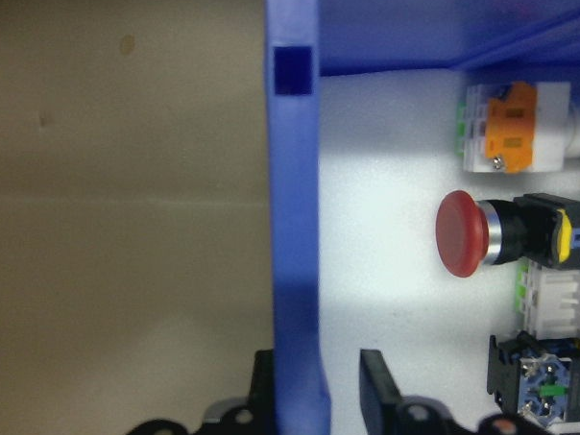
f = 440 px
Question: Where along the depth axis is the surface at column 489, row 258, counting from the camera?
Answer: I'd say 19.2 cm.

Question: At what distance from the camera does the surface at column 184, row 232 appear?
Answer: Around 23.9 cm.

Question: Depth of the surface at column 192, row 329 from the viewer?
Answer: Depth: 24.8 cm.

Question: What's the spatial distance between the surface at column 164, row 30 and the surface at column 215, row 79?
Answer: Estimated: 3.4 cm.

Question: If I drew a straight line from the surface at column 192, row 329 to the surface at column 529, row 374, how long would it be?
Answer: Somewhere around 17.1 cm.

Question: Can you estimate how far the surface at column 442, row 316 is from the surface at column 184, row 232?
Answer: They're about 14.1 cm apart.

